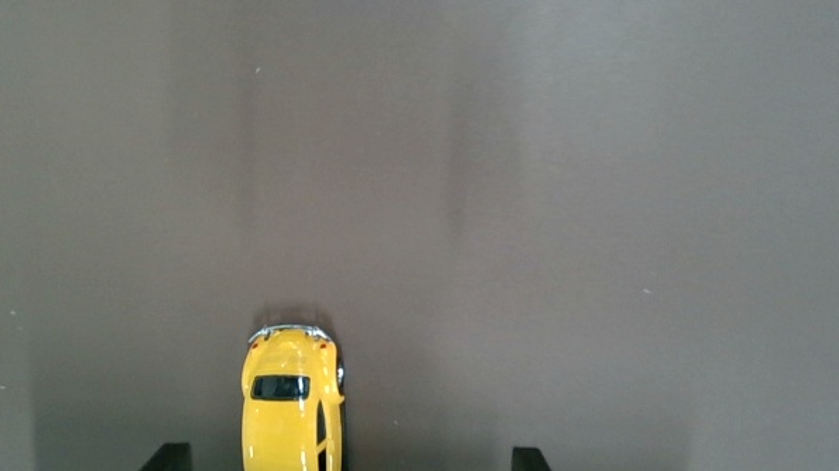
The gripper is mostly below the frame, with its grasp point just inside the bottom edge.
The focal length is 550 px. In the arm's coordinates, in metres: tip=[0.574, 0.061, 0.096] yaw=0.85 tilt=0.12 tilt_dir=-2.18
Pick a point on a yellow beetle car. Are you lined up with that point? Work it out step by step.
Yellow beetle car: at (294, 371)
Where the gripper would land: (392, 357)
Gap right in the picture ≈ -0.040 m
Gap up in the picture ≈ 0.002 m
Picture right, in the arm's axes = (cos(yaw), sin(yaw)) = (cos(0.85), sin(0.85)) = (0.660, 0.751)
Picture up, in the arm's axes = (-sin(yaw), cos(yaw)) = (-0.751, 0.660)
Move = gap right × picture right + gap up × picture up = -0.040 × (0.660, 0.751) + 0.002 × (-0.751, 0.660) = (-0.028, -0.029) m
Target = tip + move = (0.574, 0.061) + (-0.028, -0.029) = (0.546, 0.032) m
Length of the move = √((-0.028)² + (-0.029)²) = 0.040 m
Lined up (within 0.02 m)? 0.040 ≥ 0.02, so no
